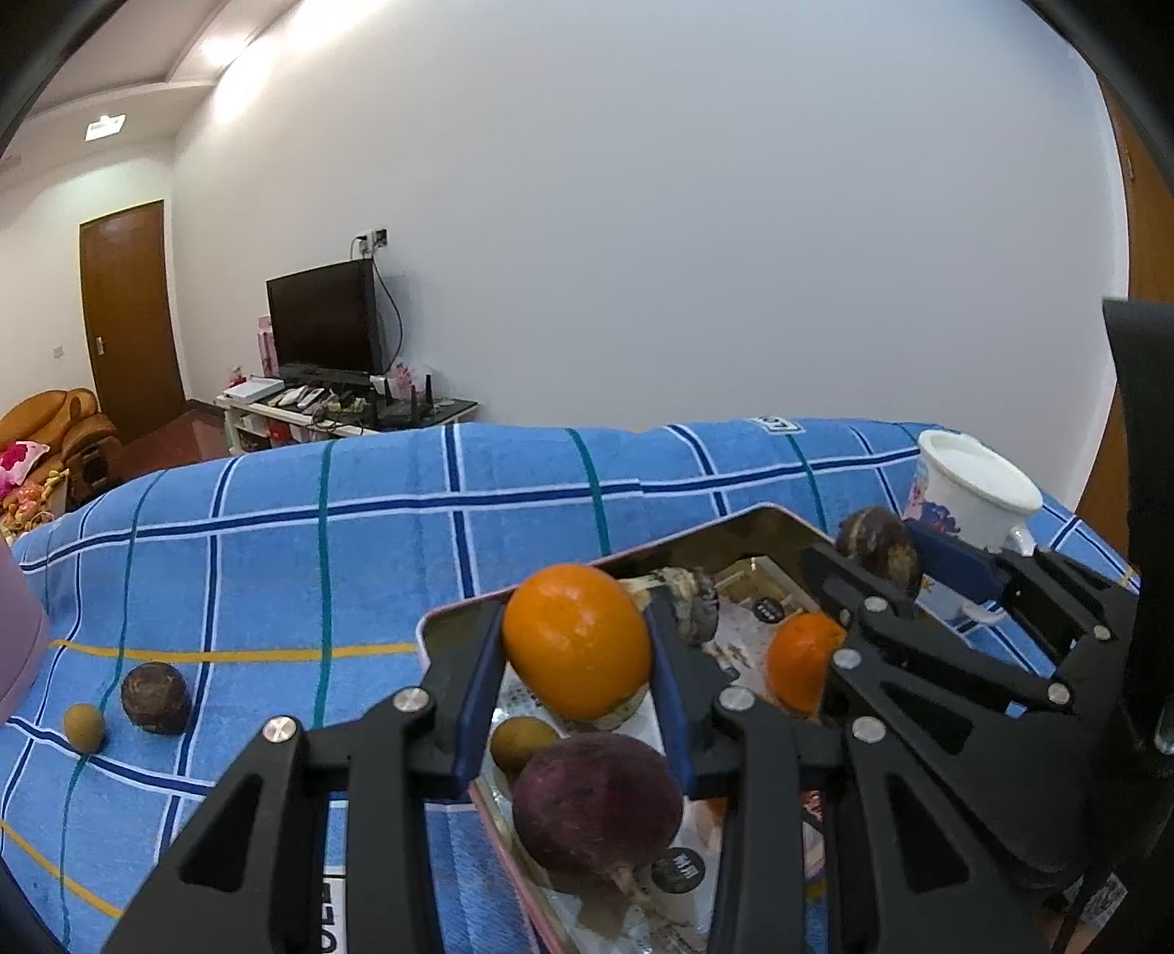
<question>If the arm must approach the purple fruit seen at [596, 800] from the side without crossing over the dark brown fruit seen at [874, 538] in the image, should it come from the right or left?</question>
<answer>Left.</answer>
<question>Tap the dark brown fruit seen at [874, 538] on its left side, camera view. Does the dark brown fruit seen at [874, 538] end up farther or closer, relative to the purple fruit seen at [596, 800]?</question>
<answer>Farther.</answer>
